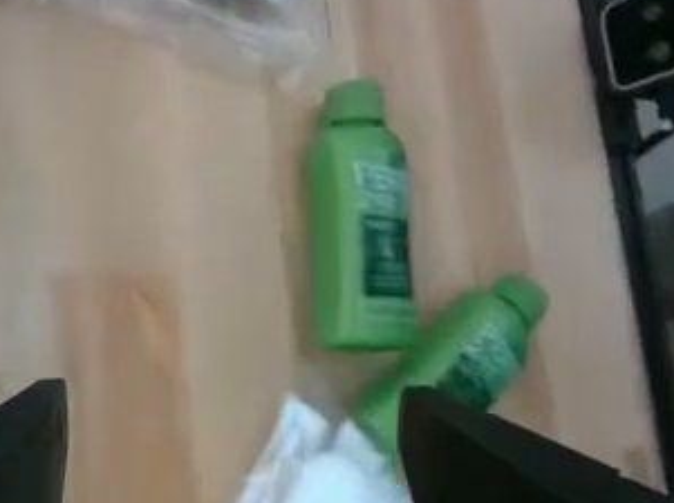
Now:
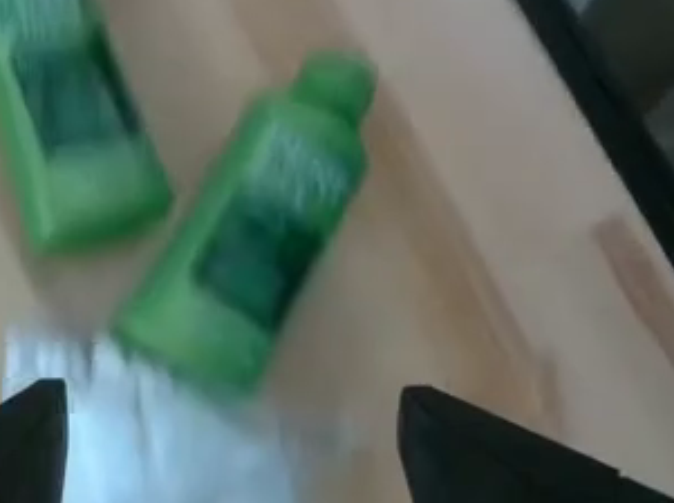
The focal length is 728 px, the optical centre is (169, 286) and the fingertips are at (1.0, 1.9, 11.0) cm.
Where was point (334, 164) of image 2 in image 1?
[511, 353]
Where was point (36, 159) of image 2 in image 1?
[353, 289]
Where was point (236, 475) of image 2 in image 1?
out of view
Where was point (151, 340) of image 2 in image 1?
[381, 434]
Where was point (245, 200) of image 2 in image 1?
[462, 360]
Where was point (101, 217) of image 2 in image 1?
[379, 343]
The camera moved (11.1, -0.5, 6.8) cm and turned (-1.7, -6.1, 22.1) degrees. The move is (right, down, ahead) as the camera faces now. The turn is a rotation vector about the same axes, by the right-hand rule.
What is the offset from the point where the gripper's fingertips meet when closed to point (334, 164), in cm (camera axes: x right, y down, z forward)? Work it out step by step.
In image 1: (511, 353)
Lens distortion: small
With the camera's turn undone = (511, 353) rotated by (1.7, 6.1, -22.1) degrees = (605, 178)
Shift in x = 605 - 334 = 271 px
Pixels from centre = 605 - 169 = 436 px
Depth = (focal length × move right - pixels from centre × move ahead) / shift = (728 × 11.1 - 436 × 6.8) / 271 = (8080.8 - 2964.8) / 271 = 5116 / 271 = 18.9 cm
Right of the camera = (x - centre x) × depth / focal length = (334 - 169) × 18.9 / 728 = 4.3 cm
Down from the camera = (y - centre y) × depth / focal length = (164 - 286) × 18.9 / 728 = -3.2 cm
From the fingertips = (right, down, depth) - fingertips = (4.3, -3.2, 18.9) - (1.0, 1.9, 11.0) = (3.3, -5.1, 7.9) cm
Between the fingers? no
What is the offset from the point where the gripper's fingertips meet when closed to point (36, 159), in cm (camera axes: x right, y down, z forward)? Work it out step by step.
In image 1: (353, 289)
Lens distortion: small
With the camera's turn undone = (353, 289) rotated by (1.7, 6.1, -22.1) degrees = (419, 181)
Shift in x = 419 - 36 = 383 px
Pixels from centre = 419 - 169 = 250 px
Depth = (focal length × move right - pixels from centre × move ahead) / shift = (728 × 11.1 - 250 × 6.8) / 383 = (8080.8 - 1700) / 383 = 6380.8 / 383 = 16.7 cm
Right of the camera = (x - centre x) × depth / focal length = (36 - 169) × 16.7 / 728 = -3.1 cm
Down from the camera = (y - centre y) × depth / focal length = (159 - 286) × 16.7 / 728 = -2.9 cm
From the fingertips = (right, down, depth) - fingertips = (-3.1, -2.9, 16.7) - (1.0, 1.9, 11.0) = (-4.1, -4.8, 5.7) cm
Between the fingers? no
